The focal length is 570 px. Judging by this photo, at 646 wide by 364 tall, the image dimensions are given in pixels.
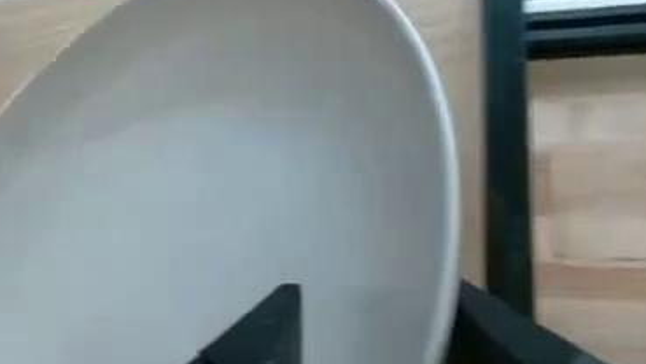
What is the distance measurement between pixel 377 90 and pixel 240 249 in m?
0.06

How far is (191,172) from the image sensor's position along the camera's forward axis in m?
0.18

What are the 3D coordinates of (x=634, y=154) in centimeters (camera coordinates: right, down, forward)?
(16.9, -1.4, 30.9)

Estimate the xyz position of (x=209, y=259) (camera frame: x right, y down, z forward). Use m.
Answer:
(-0.033, 0.023, 0.164)

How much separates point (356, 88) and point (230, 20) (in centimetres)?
5.8

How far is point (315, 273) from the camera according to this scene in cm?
13.7

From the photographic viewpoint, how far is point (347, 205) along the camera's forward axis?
13.5 centimetres

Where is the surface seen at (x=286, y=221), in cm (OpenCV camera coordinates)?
(-1.0, 1.1, 15.1)

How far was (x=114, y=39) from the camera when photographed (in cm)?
19.0

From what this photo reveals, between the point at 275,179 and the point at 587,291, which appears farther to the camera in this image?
the point at 587,291

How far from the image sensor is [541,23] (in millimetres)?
334

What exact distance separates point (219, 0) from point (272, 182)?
0.06 metres

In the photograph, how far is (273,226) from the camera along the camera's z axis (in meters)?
0.15

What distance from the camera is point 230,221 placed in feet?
0.54

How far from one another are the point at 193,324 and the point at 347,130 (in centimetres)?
7.1

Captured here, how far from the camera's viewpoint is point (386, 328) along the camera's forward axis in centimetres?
11.4

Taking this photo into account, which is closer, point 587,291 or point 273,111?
point 273,111

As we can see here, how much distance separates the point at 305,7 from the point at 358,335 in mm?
84

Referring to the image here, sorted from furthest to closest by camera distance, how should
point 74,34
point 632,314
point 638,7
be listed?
1. point 638,7
2. point 632,314
3. point 74,34

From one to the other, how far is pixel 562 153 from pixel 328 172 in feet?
0.72

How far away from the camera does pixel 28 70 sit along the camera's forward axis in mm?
235

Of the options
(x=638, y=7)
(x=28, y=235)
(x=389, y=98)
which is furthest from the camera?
(x=638, y=7)

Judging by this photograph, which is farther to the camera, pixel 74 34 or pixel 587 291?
pixel 587 291
